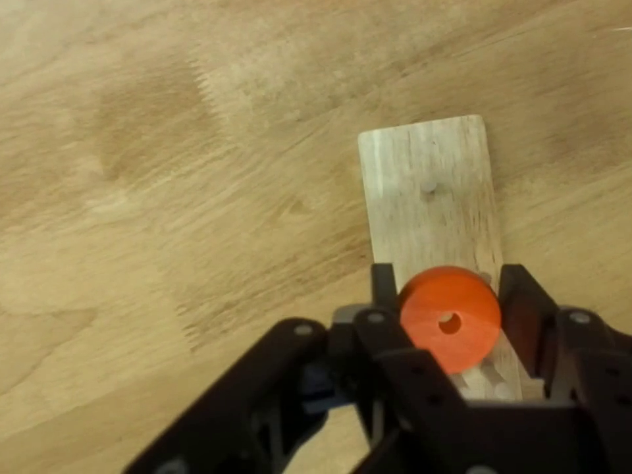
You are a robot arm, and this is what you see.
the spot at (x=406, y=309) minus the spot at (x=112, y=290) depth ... -7.2 centimetres
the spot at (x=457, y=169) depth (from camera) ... 20.2 centimetres
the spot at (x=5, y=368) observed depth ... 23.6 centimetres
